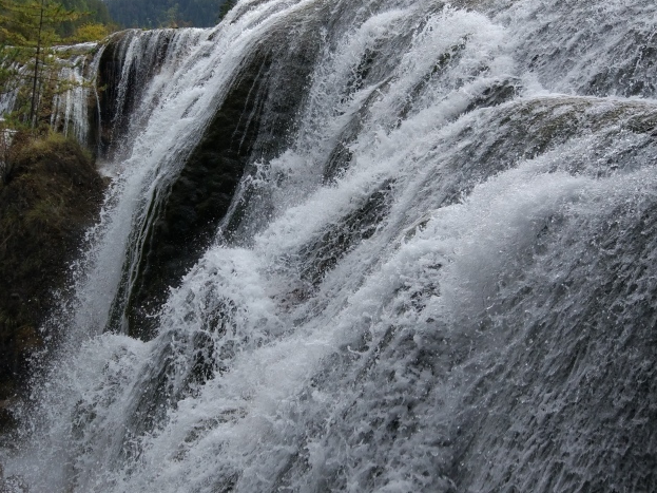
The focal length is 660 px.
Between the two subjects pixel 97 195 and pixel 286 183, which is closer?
pixel 286 183

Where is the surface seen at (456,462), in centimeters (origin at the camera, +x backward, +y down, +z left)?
(-482, 155, -90)

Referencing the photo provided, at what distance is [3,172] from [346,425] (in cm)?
1187

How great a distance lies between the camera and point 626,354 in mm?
4276

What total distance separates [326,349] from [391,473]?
1.44 m

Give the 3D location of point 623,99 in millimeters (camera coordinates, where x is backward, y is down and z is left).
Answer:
(-6459, -1370, -2731)

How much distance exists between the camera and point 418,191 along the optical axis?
734 cm

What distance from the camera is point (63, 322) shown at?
1217 centimetres

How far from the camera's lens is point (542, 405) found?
450 cm

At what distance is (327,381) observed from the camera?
234 inches

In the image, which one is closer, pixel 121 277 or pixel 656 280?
pixel 656 280

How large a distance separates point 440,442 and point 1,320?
10376 millimetres

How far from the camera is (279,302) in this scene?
829cm

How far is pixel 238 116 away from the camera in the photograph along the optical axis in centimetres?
1144

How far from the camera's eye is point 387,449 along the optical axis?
16.8 ft

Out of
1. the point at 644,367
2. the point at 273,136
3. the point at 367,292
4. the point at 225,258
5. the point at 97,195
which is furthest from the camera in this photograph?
the point at 97,195

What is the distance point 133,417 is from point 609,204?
6682mm

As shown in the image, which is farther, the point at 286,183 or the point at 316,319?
the point at 286,183

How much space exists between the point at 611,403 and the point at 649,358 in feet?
1.16

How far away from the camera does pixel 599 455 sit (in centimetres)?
411

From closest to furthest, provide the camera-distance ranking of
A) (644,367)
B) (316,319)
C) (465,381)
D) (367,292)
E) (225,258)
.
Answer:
(644,367)
(465,381)
(367,292)
(316,319)
(225,258)

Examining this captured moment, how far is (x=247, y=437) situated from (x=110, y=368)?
4.50 metres

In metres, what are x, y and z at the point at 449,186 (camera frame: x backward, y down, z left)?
(-6.95, -0.62, -1.23)
